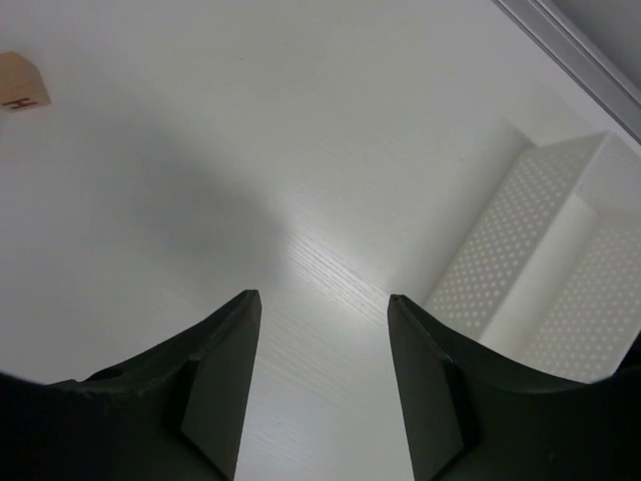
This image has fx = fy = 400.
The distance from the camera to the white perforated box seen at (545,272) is 16.0 in.
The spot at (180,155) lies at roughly 12.9 in from the camera.
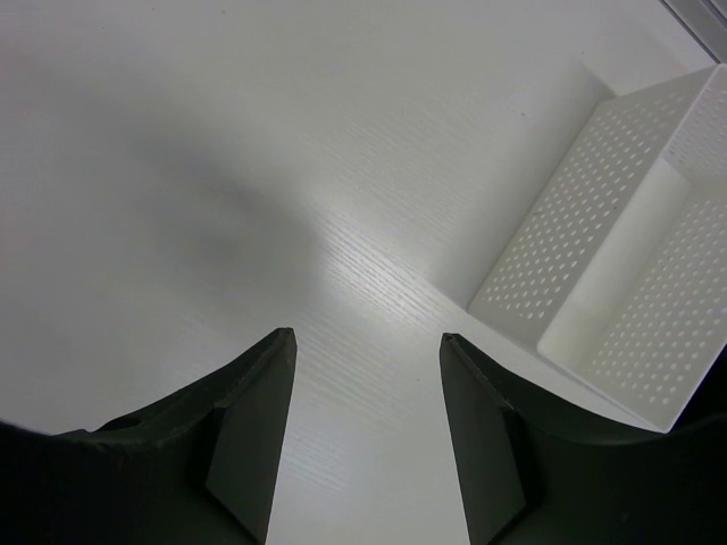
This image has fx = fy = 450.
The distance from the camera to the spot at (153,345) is 12.1 in.
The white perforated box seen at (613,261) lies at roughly 14.8 in from the camera.
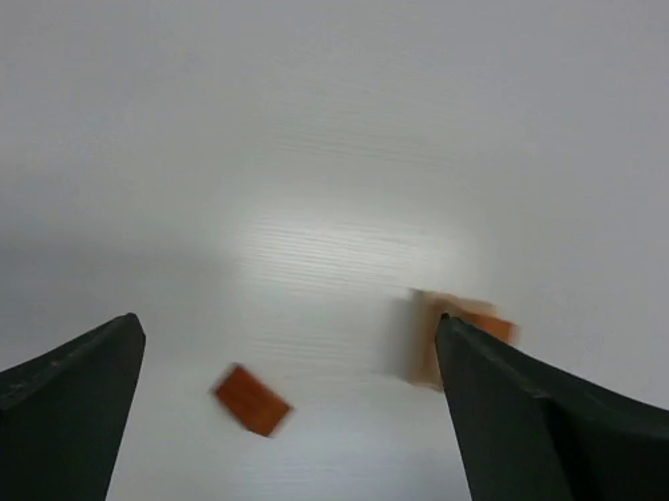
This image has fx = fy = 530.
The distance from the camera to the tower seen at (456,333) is 5.1 in.
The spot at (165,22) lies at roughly 14.5 in from the camera.
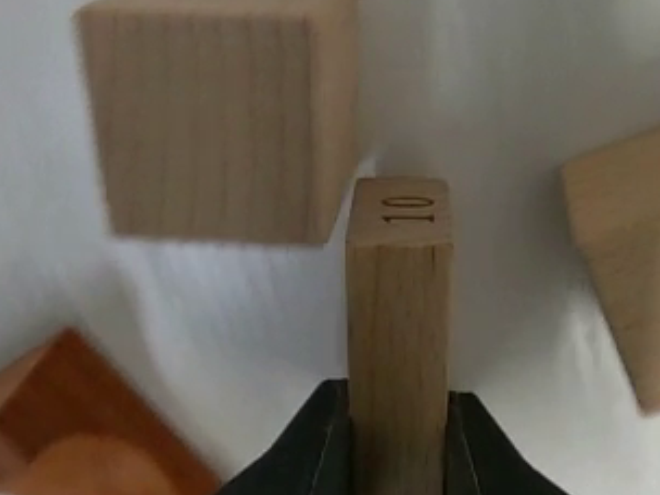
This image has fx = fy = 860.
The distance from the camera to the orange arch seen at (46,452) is 5.7 in.
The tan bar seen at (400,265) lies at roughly 4.4 in from the camera.
